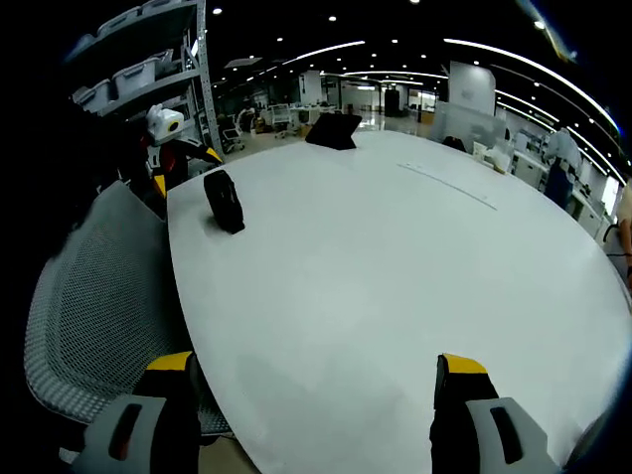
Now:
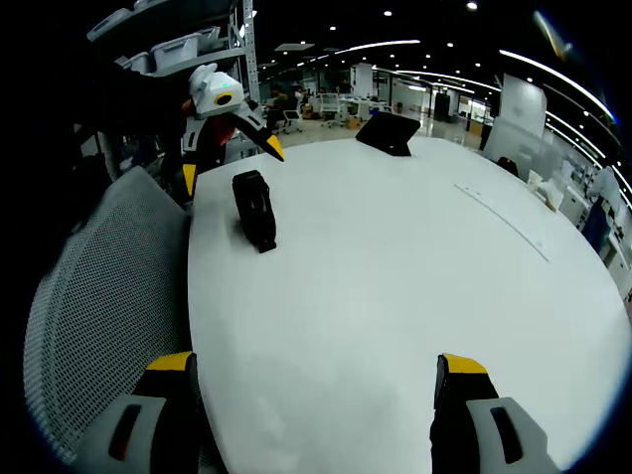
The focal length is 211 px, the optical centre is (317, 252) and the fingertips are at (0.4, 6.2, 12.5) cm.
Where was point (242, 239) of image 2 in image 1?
[215, 228]
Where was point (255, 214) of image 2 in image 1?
[225, 203]
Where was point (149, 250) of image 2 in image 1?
[136, 249]
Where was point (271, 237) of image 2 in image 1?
[240, 221]
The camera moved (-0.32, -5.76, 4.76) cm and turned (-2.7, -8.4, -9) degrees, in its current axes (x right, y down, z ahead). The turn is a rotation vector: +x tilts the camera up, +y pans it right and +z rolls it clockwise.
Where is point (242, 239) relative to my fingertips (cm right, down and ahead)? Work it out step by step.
In image 1: (215, 228)
Lens distortion: too large to triangulate
Depth ≈ 29.1 cm
Right of the camera ≈ -10.7 cm
Down from the camera ≈ -1.8 cm
From the fingertips = (right, down, depth) − fingertips = (-10.7, -1.8, 29.1) − (0.4, 6.2, 12.5) = (-11.1, -8.0, 16.6) cm
Is that point where the fingertips would close? no
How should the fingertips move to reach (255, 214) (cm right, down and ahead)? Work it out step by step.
In image 1: (225, 203)
Lens distortion: too large to triangulate
Depth ≈ 25.6 cm
Right of the camera ≈ -7.7 cm
Down from the camera ≈ -4.8 cm
From the fingertips = (right, down, depth) − fingertips = (-7.7, -4.8, 25.6) − (0.4, 6.2, 12.5) = (-8.1, -11.0, 13.1) cm
Is that point where the fingertips would close? no
